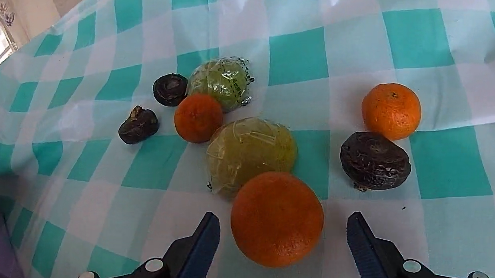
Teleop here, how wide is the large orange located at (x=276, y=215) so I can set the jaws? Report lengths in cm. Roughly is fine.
4 cm

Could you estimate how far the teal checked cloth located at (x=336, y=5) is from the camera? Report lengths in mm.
208 mm

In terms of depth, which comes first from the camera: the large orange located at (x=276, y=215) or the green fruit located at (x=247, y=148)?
the large orange

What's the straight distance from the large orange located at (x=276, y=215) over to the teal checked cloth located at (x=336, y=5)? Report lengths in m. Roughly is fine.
0.21 m

